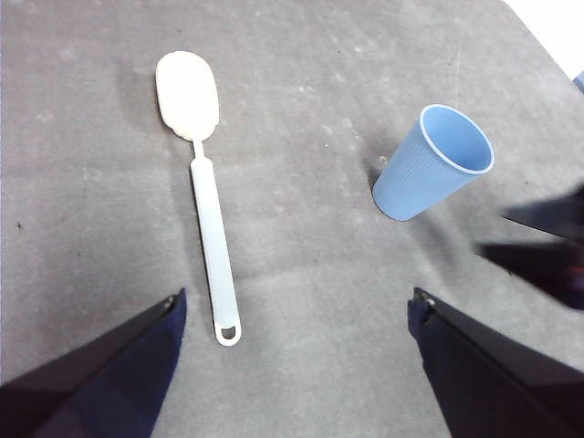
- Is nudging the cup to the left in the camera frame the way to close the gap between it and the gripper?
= yes
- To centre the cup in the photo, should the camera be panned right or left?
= right
